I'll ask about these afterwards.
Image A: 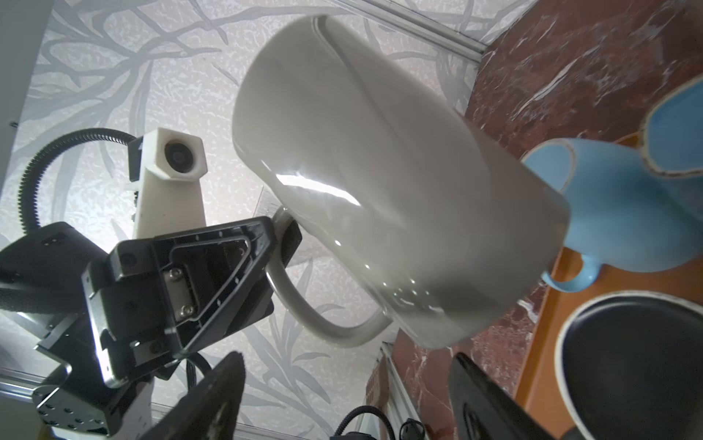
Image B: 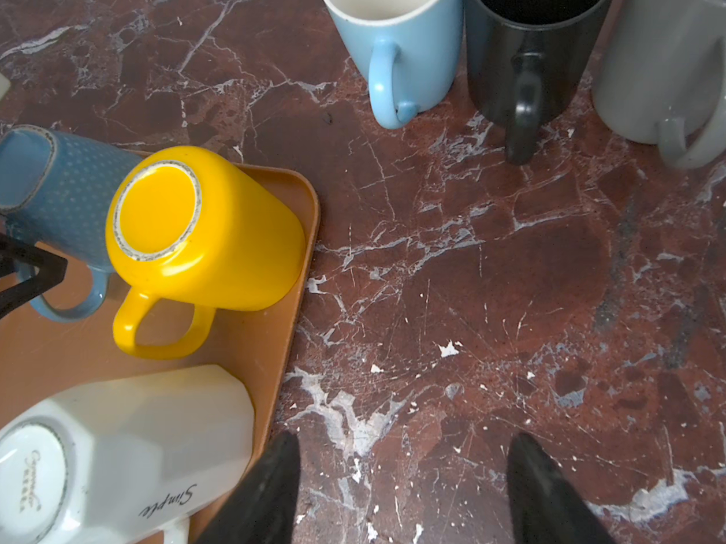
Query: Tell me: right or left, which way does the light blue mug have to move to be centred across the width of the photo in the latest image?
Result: Right
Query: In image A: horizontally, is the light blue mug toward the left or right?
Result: Right
